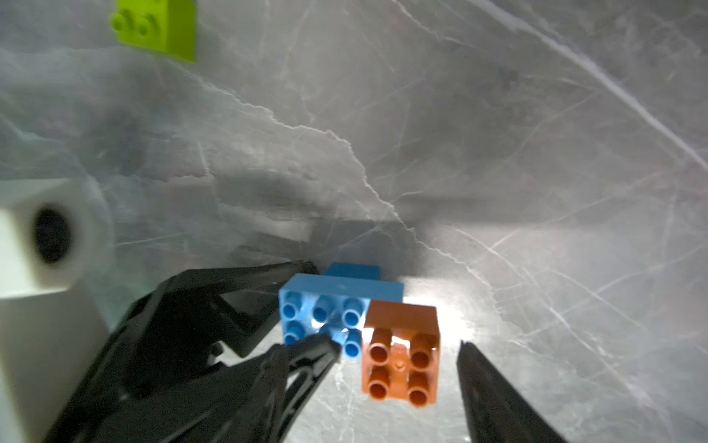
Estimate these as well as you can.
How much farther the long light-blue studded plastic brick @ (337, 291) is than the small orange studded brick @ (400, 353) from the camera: 2.1 centimetres.
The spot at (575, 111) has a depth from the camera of 12.3 centimetres.
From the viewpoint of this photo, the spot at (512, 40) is 12.3 centimetres away.
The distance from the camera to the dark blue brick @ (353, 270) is 15.5 centimetres.
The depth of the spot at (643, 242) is 12.9 centimetres.
